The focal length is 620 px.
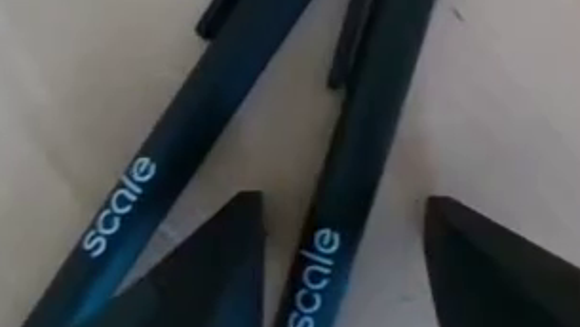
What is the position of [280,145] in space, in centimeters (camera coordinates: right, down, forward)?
(-0.2, -0.3, 9.9)

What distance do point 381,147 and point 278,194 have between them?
1.8 centimetres

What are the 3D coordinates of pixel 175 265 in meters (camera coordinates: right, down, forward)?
(-0.014, 0.013, 0.078)

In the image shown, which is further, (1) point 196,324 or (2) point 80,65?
(2) point 80,65

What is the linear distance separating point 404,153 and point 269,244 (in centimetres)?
2.6

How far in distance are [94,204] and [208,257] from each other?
0.092ft

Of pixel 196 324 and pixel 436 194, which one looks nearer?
pixel 196 324

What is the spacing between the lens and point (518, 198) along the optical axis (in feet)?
0.33

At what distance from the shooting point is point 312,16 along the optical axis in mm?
98

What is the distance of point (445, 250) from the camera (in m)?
0.10

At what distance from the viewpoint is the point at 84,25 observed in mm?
95

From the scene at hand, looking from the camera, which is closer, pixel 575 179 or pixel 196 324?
pixel 196 324

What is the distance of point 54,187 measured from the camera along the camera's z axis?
0.10 m

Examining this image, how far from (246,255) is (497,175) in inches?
1.73

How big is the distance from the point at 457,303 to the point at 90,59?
67mm

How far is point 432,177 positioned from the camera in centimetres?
10.0

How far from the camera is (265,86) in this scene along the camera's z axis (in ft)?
0.32

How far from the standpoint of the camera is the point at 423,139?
0.10 metres

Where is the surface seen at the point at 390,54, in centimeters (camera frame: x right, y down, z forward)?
(1.6, -1.7, 9.6)

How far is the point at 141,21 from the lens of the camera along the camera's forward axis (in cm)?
9.5

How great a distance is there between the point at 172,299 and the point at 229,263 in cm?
1.3
